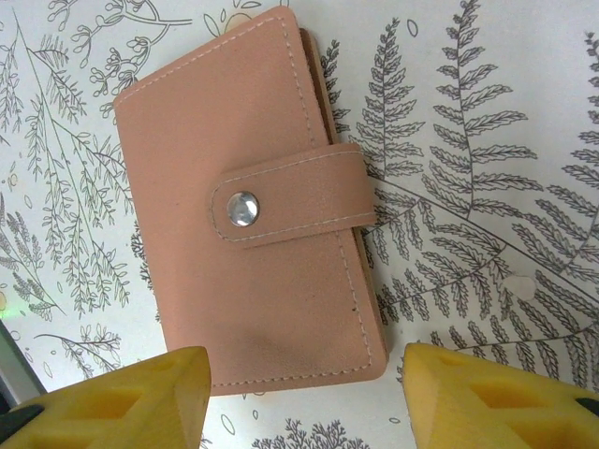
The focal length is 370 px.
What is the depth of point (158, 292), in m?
0.127
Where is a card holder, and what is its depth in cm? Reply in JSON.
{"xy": [254, 225], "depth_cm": 10.1}
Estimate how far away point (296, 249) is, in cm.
10.2
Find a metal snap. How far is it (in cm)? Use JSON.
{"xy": [244, 209], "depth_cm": 10.1}
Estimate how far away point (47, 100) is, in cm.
17.2
